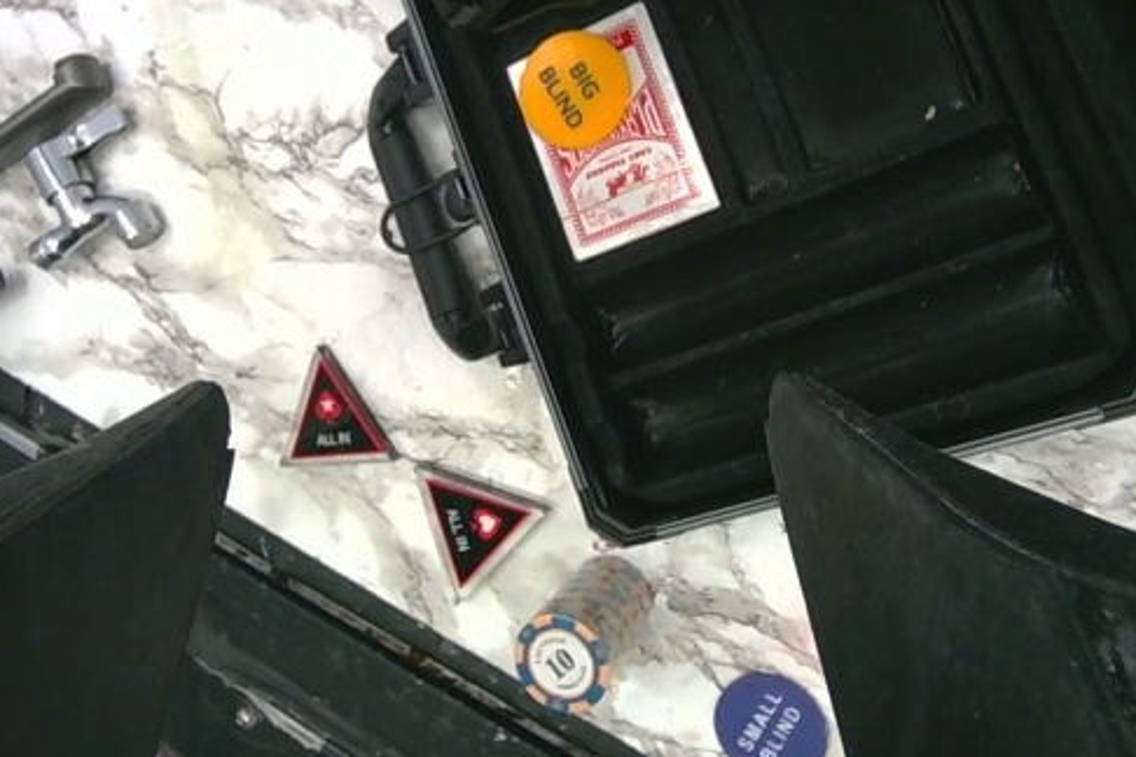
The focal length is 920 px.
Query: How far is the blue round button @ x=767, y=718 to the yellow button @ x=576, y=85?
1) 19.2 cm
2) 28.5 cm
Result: 2
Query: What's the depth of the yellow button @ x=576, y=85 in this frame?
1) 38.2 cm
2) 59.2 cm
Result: 1
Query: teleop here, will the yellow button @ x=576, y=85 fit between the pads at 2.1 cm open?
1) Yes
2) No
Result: 2
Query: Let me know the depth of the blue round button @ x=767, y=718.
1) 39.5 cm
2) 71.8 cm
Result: 1
